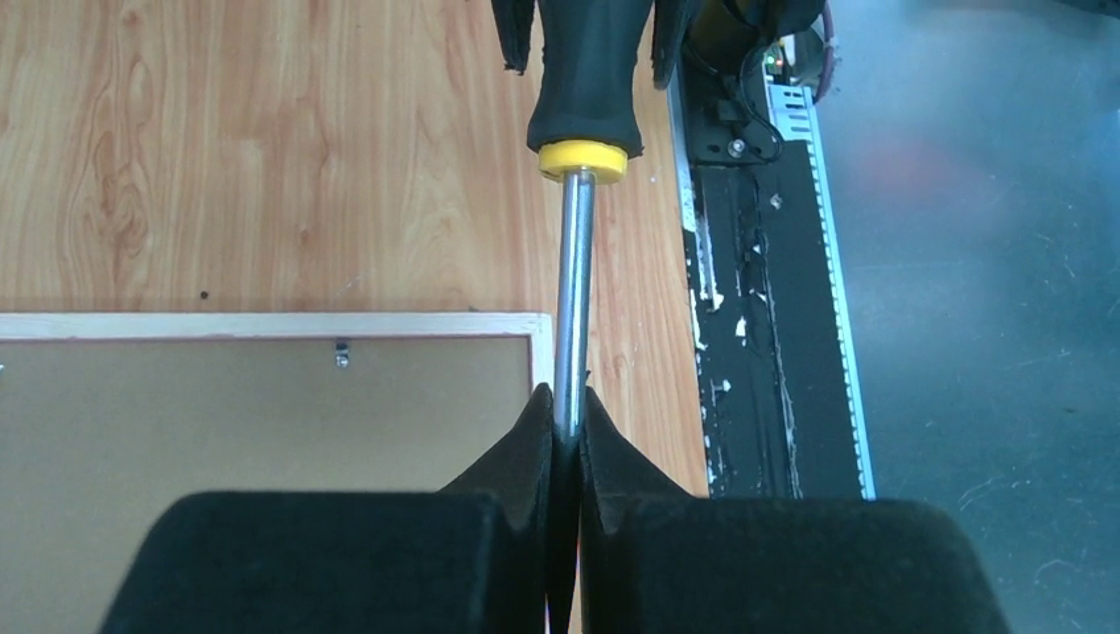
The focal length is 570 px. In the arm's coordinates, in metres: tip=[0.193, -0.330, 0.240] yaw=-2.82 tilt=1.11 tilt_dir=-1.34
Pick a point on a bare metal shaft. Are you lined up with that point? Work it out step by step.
Bare metal shaft: pixel (572, 291)
Spot straight below the gripper: (506, 428)
Gap right in the picture: about -0.008 m (measured parallel to the ground, though from here the point appears right of the landing spot)
Gap up in the picture: about 0.014 m
Picture right, in the arm's axes = (cos(yaw), sin(yaw)) = (cos(-2.82), sin(-2.82)) = (-0.949, -0.316)
Picture up, in the arm's axes = (-sin(yaw), cos(yaw)) = (0.316, -0.949)
Move = gap right * picture right + gap up * picture up = -0.008 * (-0.949, -0.316) + 0.014 * (0.316, -0.949) = (0.012, -0.011) m
New position = tip + move = (0.193, -0.330) + (0.012, -0.011) = (0.205, -0.341) m
Length of the move = sqrt(0.012^2 + (-0.011)^2) = 0.016 m
Lined up (within 0.02 m)? 0.016 < 0.02, so yes
